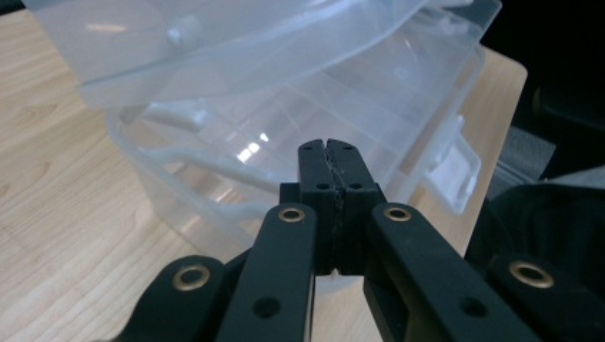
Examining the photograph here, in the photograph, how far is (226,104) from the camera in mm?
348

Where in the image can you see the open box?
(216, 177)

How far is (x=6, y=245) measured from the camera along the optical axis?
0.763 ft

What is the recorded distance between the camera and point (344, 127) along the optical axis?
1.183 ft

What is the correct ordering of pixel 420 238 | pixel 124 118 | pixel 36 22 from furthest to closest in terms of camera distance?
pixel 36 22, pixel 124 118, pixel 420 238

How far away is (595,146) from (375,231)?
52.3cm

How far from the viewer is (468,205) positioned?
12.82 inches

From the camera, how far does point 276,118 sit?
350 mm

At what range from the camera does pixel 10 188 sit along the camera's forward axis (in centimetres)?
25.9

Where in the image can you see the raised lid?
(216, 43)

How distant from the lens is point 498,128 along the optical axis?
41.1cm

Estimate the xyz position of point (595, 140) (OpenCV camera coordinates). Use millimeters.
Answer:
(399, -42, 418)

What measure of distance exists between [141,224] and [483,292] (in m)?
0.265

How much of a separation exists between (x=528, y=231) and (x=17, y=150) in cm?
50.7

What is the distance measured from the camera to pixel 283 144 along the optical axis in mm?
330

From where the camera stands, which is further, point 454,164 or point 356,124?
point 356,124

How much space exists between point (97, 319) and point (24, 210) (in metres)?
0.116

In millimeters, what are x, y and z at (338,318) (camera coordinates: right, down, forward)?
(28, 115, 240)

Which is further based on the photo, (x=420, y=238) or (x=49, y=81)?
(x=49, y=81)
